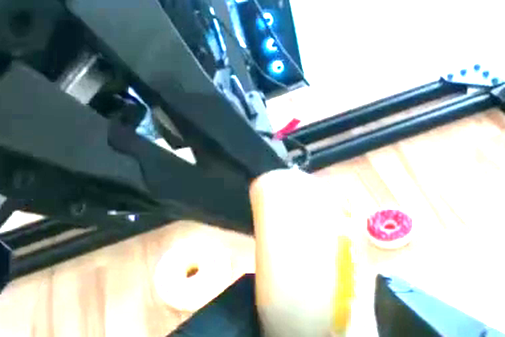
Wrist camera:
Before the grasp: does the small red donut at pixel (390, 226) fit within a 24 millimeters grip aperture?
No
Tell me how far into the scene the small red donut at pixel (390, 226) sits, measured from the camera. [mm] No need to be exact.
462 millimeters
